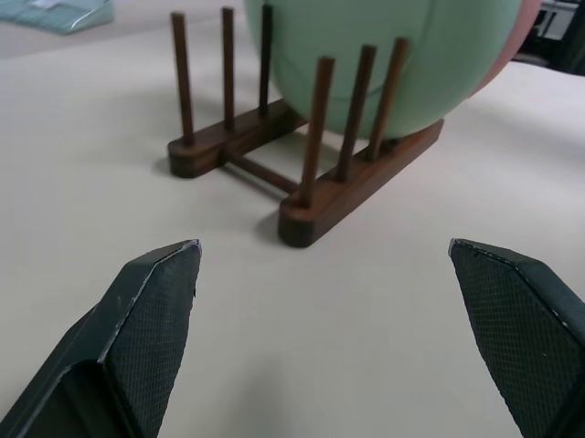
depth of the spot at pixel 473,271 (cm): 9.2
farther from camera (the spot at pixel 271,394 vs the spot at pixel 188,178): spot at pixel 188,178
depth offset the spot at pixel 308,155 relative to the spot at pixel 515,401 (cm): 11.4
